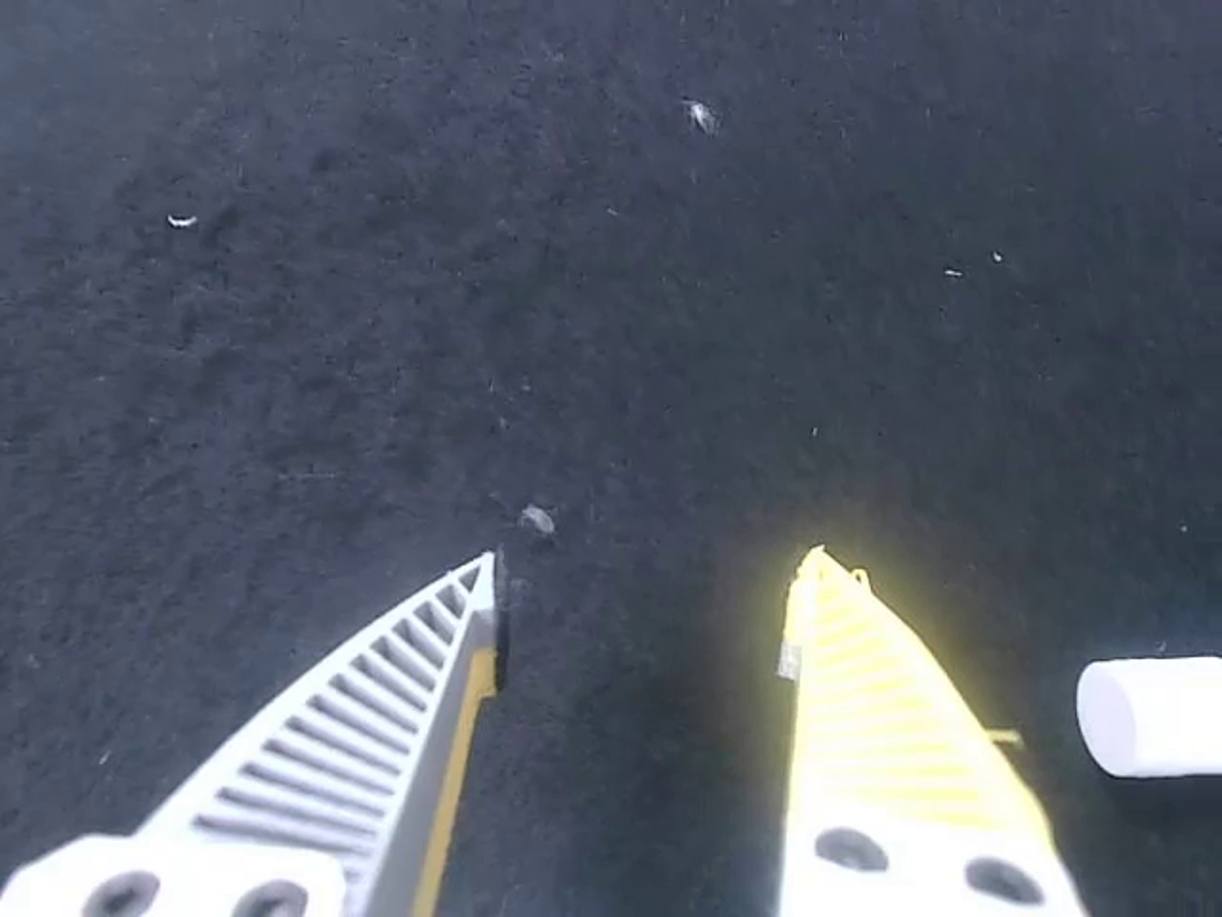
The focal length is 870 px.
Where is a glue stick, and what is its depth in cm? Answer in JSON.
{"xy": [1152, 713], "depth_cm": 14.7}
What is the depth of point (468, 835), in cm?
15.4
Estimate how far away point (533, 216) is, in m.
0.223
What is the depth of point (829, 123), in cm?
23.7
